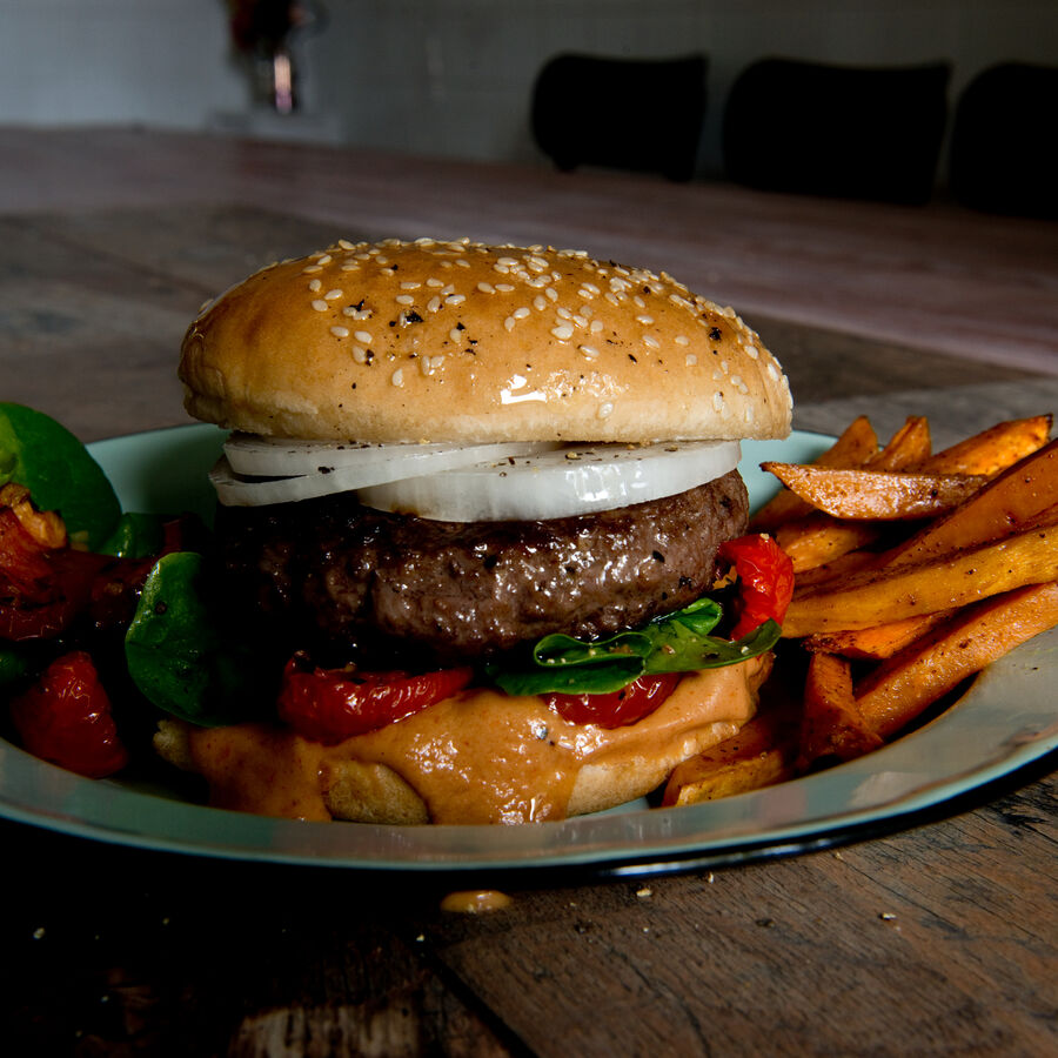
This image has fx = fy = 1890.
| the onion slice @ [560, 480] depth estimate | 33.8 centimeters |
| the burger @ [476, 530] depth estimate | 34.1 centimeters |
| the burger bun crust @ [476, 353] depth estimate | 34.0 centimeters |
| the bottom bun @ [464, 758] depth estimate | 33.2 centimeters |
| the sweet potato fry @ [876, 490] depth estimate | 39.0 centimeters |
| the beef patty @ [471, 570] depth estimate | 33.6 centimeters |
